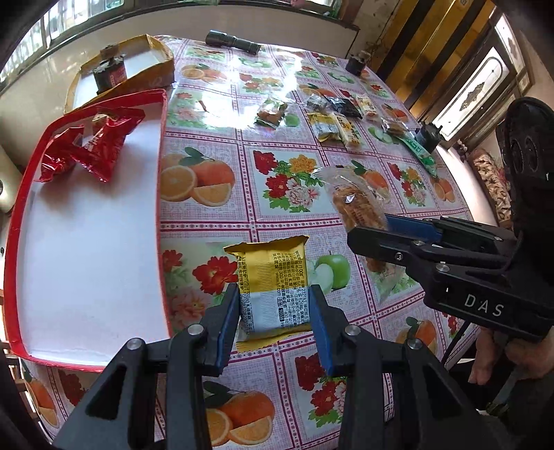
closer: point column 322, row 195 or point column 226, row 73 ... point column 322, row 195
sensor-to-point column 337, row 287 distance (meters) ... 0.220
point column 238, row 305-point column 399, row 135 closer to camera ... point column 238, row 305
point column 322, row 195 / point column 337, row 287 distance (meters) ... 0.116
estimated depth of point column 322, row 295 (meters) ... 0.106
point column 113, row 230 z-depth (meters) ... 0.153
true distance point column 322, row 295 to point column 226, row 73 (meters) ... 0.427
